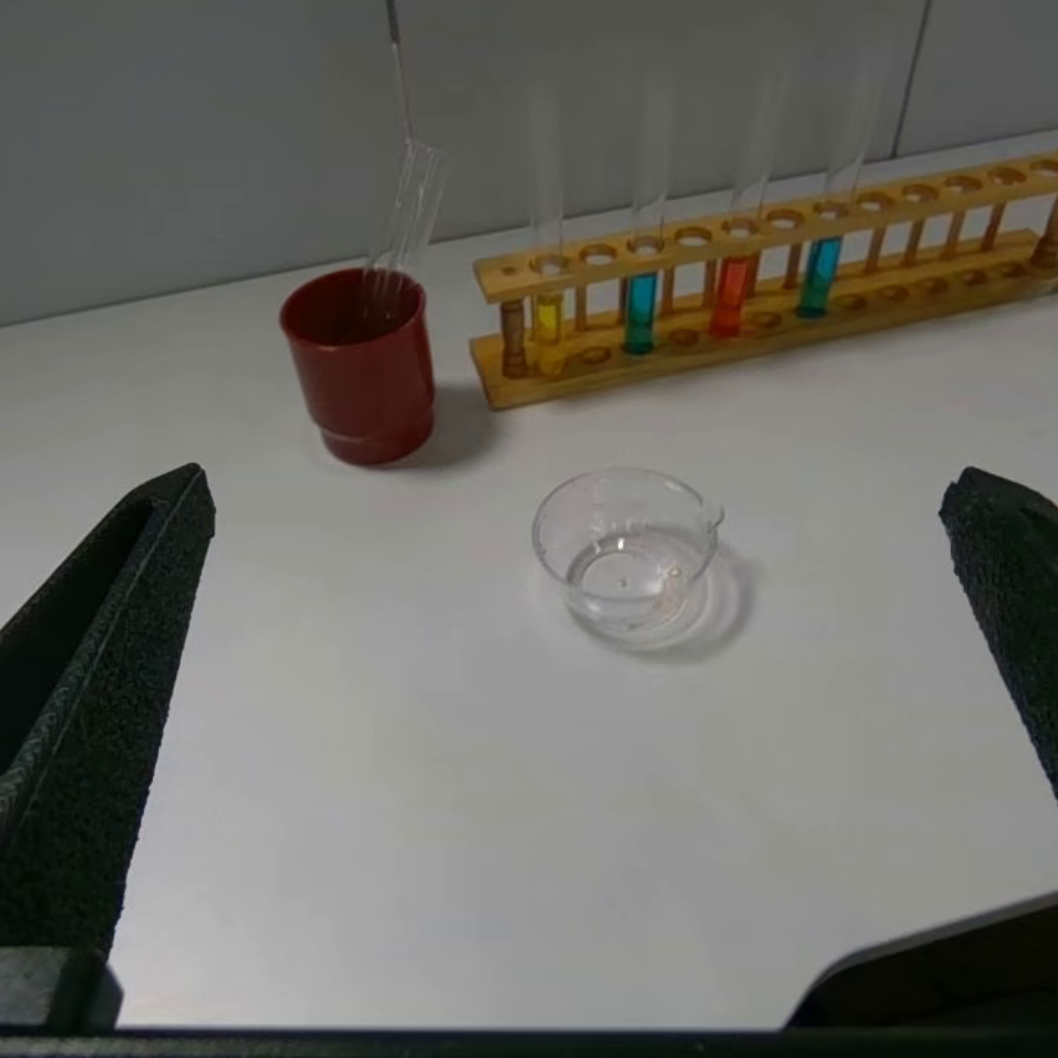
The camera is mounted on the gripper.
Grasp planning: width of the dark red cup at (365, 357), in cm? 7.4
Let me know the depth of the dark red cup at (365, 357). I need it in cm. 50.6
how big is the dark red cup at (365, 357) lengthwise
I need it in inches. 4.4
